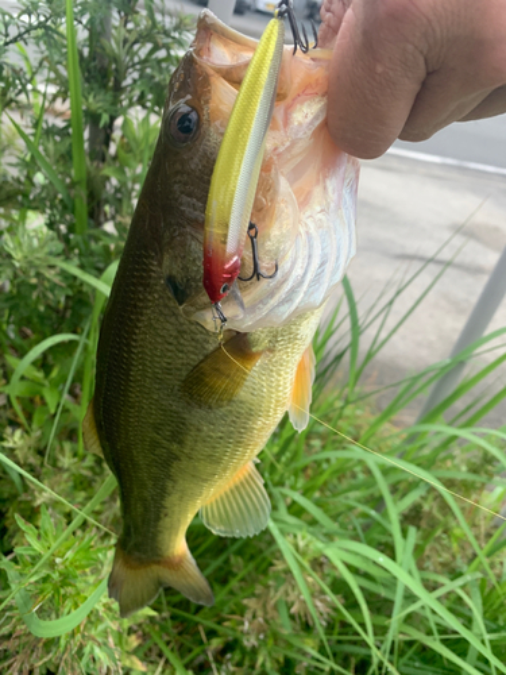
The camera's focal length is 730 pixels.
the largemouth bass seen at (169, 327) physical width	9.8 centimeters
the yellow and white lure seen at (242, 162) long side	10.3 centimeters
